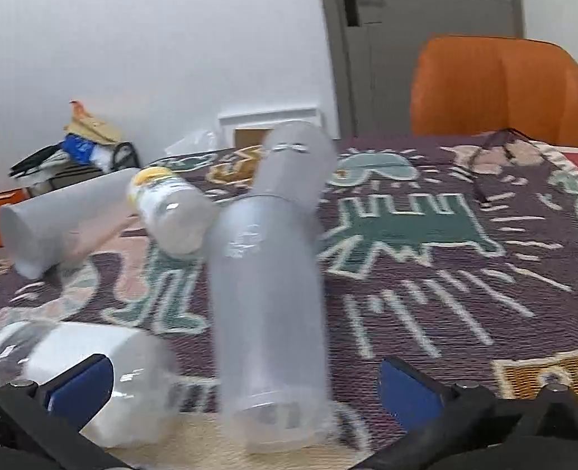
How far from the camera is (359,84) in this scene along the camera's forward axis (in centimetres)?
164.8

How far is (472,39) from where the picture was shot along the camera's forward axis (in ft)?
2.53

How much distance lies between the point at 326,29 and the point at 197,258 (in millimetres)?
1496

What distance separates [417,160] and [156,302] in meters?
0.35

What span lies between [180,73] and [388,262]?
165.8cm

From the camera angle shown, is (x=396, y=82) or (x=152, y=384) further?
(x=396, y=82)

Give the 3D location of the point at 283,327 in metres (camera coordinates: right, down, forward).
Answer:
(-0.003, 0.045, 0.203)

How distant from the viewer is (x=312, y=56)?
1.63 m

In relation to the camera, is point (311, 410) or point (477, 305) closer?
point (311, 410)

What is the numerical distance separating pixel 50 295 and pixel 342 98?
1.55 metres

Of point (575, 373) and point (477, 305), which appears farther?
point (477, 305)

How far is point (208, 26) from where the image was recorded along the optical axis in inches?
62.82

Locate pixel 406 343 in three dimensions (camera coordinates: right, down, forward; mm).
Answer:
(74, 66, 248)

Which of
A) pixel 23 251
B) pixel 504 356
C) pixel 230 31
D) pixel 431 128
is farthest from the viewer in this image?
pixel 230 31

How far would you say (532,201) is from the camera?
1.278 ft

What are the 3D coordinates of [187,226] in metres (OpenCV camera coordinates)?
(-0.085, -0.007, 0.343)

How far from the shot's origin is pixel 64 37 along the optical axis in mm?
1623

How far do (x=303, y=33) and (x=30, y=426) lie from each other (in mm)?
1758

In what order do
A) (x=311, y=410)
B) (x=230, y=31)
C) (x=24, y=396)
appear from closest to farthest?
(x=24, y=396), (x=311, y=410), (x=230, y=31)

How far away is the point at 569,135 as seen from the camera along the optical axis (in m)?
0.71

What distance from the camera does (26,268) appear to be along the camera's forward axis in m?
0.37

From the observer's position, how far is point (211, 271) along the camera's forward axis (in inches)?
9.91

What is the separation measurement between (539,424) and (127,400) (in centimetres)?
17.4
